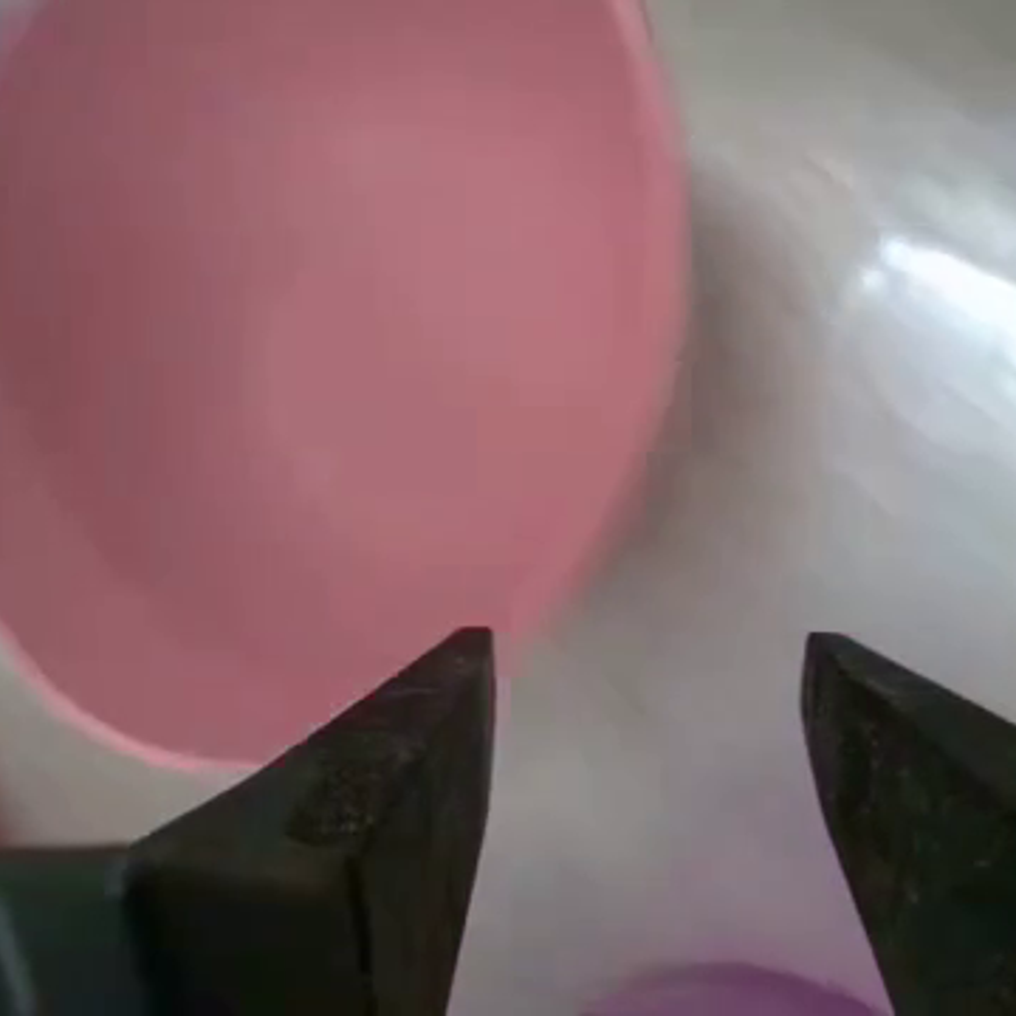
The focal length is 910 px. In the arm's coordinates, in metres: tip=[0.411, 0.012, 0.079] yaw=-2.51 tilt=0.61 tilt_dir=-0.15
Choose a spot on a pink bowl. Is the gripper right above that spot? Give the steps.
Pink bowl: pixel (303, 244)
Where the gripper would land: (787, 629)
Error right in the image ~ -0.106 m
Error up in the image ~ 0.087 m
Image right, in the arm's axes = (cos(yaw), sin(yaw)) = (cos(-2.51), sin(-2.51)) = (-0.807, -0.590)
Image up, in the arm's axes = (-sin(yaw), cos(yaw)) = (0.590, -0.807)
Move = error right * image right + error up * image up = -0.106 * (-0.807, -0.590) + 0.087 * (0.590, -0.807) = (0.137, -0.008) m
Goal = tip + move = (0.411, 0.012) + (0.137, -0.008) = (0.548, 0.004) m
Length of the move = sqrt(0.137**2 + (-0.008)**2) = 0.137 m
Lined up (within 0.02 m)? 0.137 >= 0.02, so no
